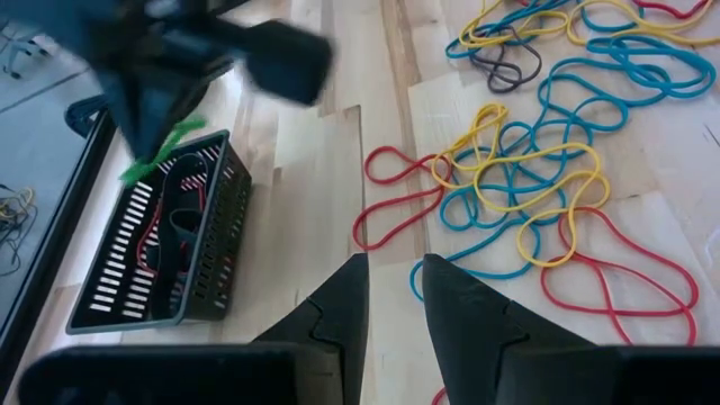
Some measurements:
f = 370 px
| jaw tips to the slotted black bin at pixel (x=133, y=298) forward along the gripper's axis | 155 mm |
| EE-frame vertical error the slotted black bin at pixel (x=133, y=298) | Down 117 mm |
